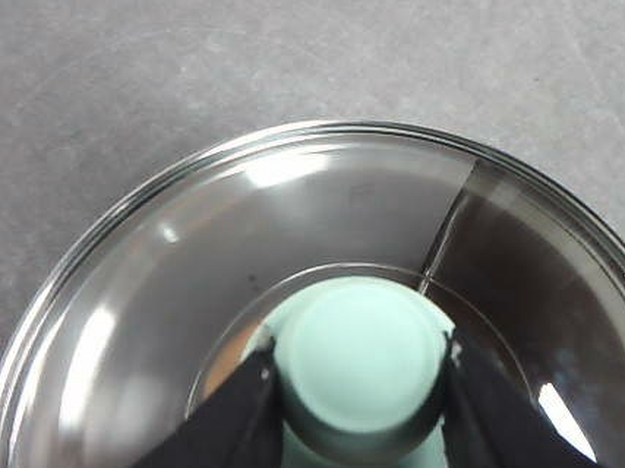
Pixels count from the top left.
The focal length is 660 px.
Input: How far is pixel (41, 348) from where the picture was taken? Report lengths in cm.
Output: roughly 16.0 cm
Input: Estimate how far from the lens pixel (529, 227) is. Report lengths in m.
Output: roughly 0.171 m
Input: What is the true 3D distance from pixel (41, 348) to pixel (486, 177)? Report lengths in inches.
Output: roughly 4.6 in
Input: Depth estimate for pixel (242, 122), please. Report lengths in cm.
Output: roughly 36.3 cm
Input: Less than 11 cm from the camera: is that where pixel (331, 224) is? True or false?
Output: false
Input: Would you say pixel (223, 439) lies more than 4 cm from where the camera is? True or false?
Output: true
